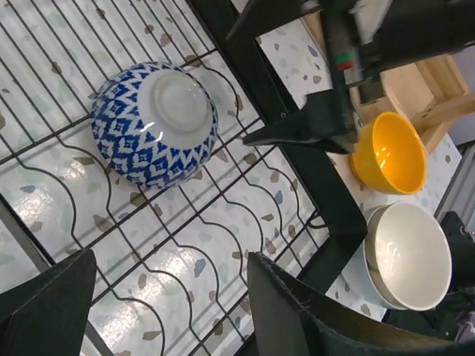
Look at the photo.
Can you tell how far the patterned bowl @ (x=154, y=126) is from the camera?
Answer: 28.2 cm
how wide would u say the patterned bowl @ (x=154, y=126) is
Answer: 10.1 cm
Please give distance of the yellow bowl @ (x=387, y=160) from the patterned bowl @ (x=154, y=126).
Answer: 37.7 cm
camera to the yellow bowl @ (x=387, y=160) distance pls
Answer: 50.7 cm
